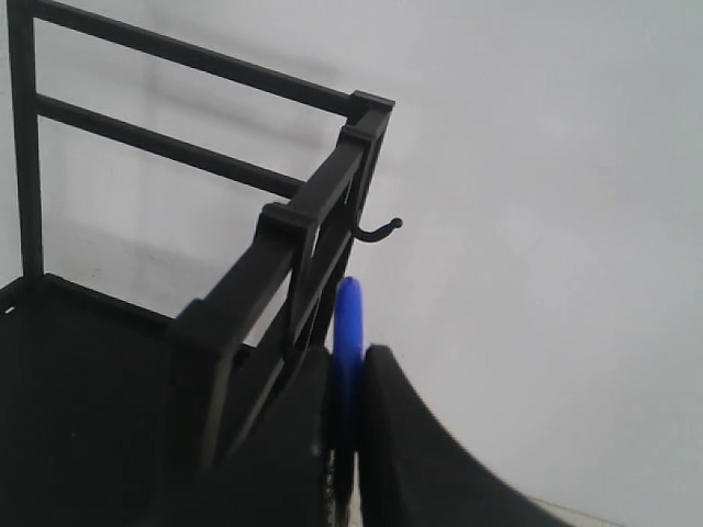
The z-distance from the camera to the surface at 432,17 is 384 mm.
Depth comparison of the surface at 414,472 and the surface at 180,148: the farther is the surface at 180,148.
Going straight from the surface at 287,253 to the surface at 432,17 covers 299 mm.
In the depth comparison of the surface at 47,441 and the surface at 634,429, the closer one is the surface at 47,441.
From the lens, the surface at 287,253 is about 143 mm away.
